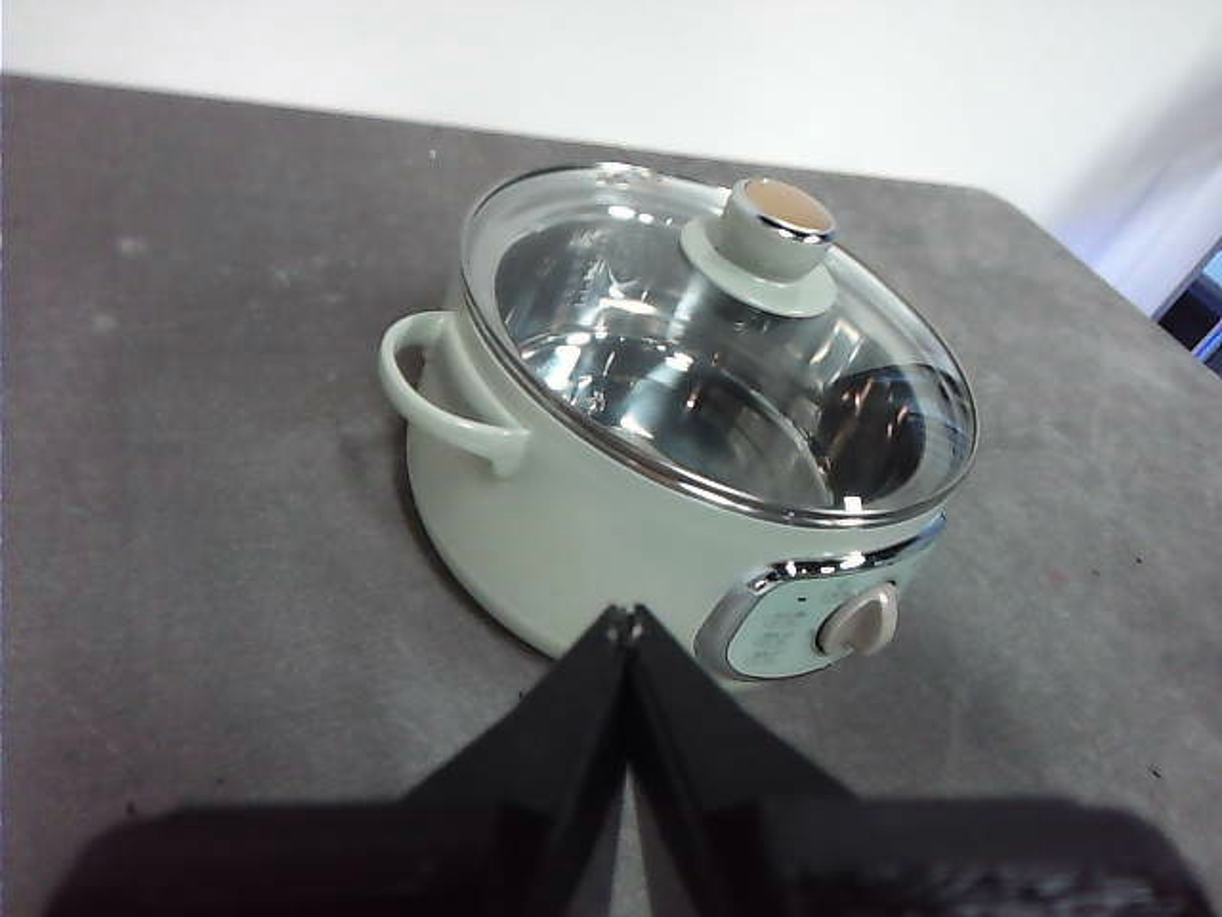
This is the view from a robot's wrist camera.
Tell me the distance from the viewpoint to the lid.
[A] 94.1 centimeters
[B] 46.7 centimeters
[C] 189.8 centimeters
[B]

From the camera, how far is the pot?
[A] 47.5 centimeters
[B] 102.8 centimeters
[A]

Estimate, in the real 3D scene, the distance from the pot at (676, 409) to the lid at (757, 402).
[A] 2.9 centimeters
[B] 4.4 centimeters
[B]

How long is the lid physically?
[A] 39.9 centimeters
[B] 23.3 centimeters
[B]

